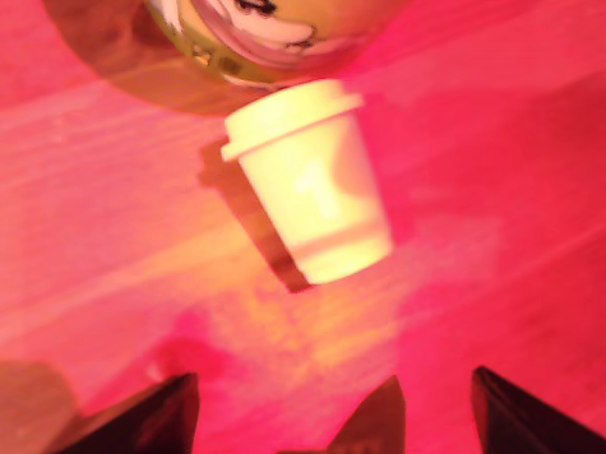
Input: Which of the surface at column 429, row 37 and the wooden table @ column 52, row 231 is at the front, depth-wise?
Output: The wooden table @ column 52, row 231.
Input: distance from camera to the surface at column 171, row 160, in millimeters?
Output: 149 millimeters.
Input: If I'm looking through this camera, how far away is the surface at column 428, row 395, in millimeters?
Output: 155 millimeters.
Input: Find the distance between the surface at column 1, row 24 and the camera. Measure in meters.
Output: 0.143 meters.
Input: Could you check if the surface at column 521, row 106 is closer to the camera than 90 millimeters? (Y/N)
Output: N.
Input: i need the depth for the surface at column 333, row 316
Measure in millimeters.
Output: 152 millimeters.
